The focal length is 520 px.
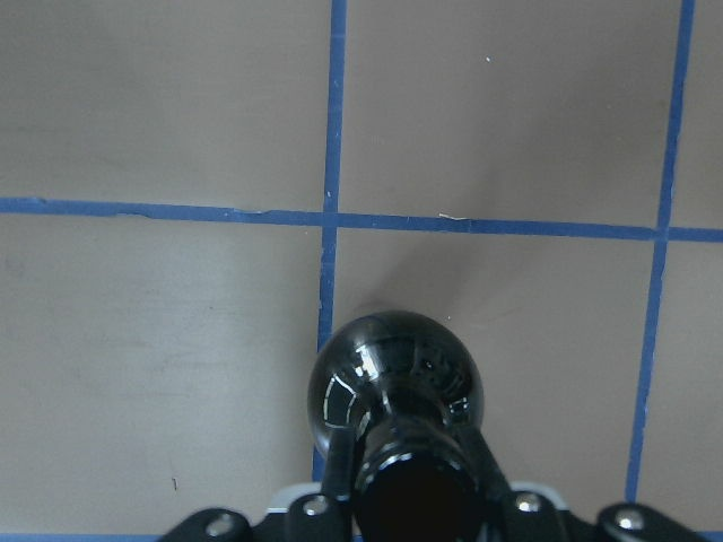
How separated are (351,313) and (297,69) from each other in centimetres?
17.0

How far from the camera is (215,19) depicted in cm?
34.1

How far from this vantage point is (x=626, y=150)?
0.371 meters

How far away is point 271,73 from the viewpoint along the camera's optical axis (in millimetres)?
348

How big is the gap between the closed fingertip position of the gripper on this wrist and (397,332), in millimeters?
55

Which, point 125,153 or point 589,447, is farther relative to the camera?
point 589,447

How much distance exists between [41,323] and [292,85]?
236 millimetres

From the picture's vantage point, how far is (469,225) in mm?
369

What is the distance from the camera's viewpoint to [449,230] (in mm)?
369

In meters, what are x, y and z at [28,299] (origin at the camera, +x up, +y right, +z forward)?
(-0.020, -0.229, 0.354)

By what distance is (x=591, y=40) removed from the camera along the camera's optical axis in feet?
1.180

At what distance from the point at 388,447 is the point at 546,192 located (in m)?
0.295

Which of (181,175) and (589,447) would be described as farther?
(589,447)

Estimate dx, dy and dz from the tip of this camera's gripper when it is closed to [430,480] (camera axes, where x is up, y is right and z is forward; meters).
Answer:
(0.012, 0.002, -0.046)

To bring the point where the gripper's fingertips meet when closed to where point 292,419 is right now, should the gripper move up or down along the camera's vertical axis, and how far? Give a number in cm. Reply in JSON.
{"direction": "down", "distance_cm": 4.9}

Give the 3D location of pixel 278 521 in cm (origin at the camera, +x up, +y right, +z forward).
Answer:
(-5.5, -1.9, 11.4)

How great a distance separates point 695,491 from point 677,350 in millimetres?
117

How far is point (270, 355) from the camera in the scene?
371mm

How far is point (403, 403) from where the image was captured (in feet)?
0.513

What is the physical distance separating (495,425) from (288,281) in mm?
186

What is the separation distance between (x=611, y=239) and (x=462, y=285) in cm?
11.3

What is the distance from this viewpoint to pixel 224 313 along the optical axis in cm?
36.5

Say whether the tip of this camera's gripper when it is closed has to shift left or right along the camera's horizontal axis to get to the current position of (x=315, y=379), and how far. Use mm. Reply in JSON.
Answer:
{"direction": "left", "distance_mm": 33}

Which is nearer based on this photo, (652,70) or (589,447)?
(652,70)

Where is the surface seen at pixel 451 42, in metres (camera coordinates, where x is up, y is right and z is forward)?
(0.154, 0.057, 0.353)
